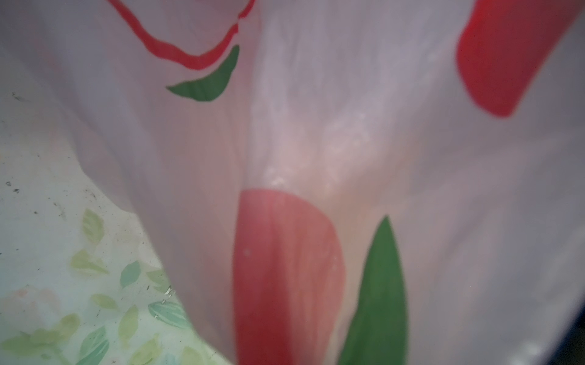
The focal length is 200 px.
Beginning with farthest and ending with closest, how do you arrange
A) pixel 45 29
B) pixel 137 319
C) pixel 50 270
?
pixel 137 319 → pixel 50 270 → pixel 45 29

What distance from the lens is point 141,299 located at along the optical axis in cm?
21.7

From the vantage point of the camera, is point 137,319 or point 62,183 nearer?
point 62,183

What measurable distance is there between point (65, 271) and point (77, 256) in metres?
0.016

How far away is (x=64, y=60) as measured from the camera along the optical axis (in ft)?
0.551

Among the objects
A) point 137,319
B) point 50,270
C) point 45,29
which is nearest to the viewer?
point 45,29

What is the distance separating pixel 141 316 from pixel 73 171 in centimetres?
15.0

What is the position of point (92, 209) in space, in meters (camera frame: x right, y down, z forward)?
(-0.178, 0.008, 0.190)

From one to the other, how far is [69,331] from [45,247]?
0.269ft

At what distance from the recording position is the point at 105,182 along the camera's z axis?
0.624 ft

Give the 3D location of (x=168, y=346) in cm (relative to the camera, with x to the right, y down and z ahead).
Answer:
(-13.3, 15.7, 23.5)

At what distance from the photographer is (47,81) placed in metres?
0.167

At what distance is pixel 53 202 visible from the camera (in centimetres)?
17.9

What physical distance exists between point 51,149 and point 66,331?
0.162 meters

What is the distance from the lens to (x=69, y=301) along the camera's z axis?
0.195 metres

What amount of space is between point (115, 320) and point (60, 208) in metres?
0.116

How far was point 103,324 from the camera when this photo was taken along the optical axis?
0.682ft

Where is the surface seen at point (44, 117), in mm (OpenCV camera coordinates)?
(-198, -64, 169)

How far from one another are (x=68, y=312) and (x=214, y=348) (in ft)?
0.498

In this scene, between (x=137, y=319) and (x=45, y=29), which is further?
(x=137, y=319)

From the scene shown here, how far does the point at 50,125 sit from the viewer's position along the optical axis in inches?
6.73

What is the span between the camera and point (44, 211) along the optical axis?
17.8 centimetres

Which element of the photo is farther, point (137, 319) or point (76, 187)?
point (137, 319)
